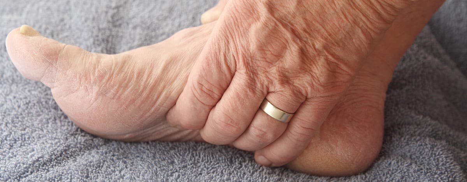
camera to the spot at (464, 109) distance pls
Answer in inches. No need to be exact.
21 inches
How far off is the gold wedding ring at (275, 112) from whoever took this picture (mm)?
394 millimeters
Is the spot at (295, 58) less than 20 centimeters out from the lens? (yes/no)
no
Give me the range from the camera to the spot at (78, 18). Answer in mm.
548 millimeters
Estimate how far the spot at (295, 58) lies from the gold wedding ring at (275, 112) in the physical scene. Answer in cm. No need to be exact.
4 centimeters
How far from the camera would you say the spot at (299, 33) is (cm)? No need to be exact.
38 centimeters
